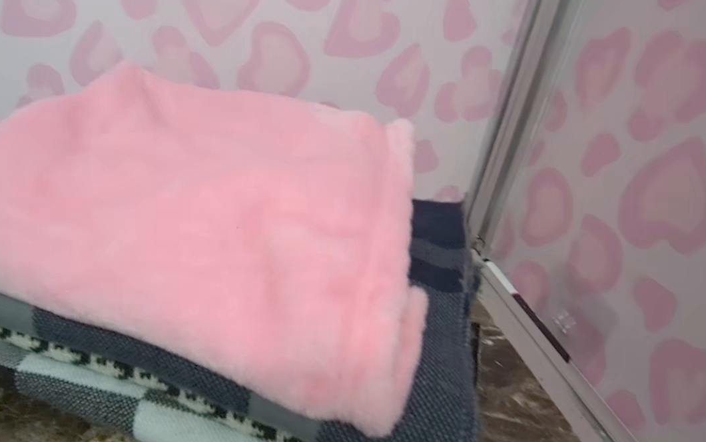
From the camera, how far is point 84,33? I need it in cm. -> 40.1 centimetres from the camera.
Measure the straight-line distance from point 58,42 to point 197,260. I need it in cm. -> Around 36.2 centimetres, point to point.
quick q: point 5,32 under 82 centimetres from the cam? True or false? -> true
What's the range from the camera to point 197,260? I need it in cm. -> About 16.6 centimetres from the camera.
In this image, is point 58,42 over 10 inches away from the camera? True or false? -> true
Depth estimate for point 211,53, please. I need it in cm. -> About 43.7 centimetres from the camera.
